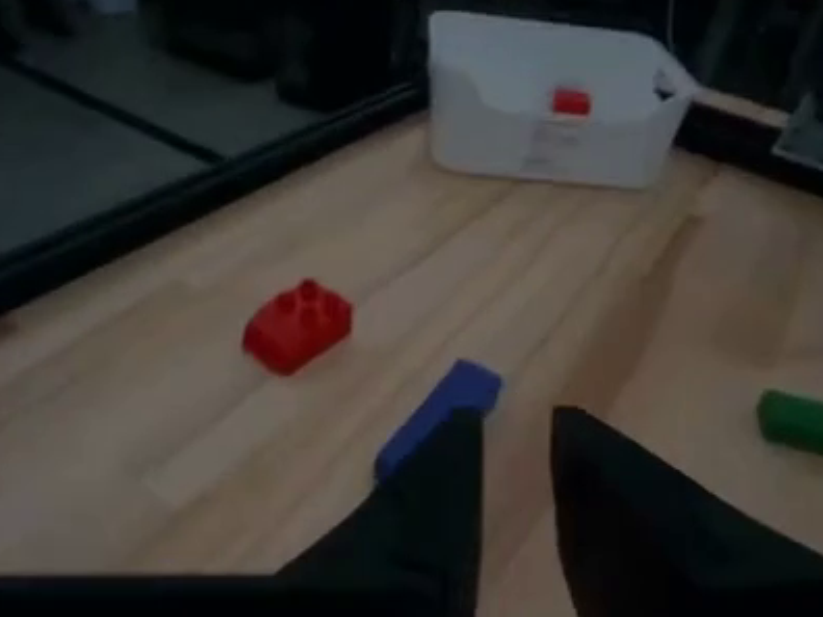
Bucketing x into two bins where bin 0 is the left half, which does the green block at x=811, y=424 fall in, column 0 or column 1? column 1
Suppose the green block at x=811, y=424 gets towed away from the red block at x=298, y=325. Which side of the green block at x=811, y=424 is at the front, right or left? right
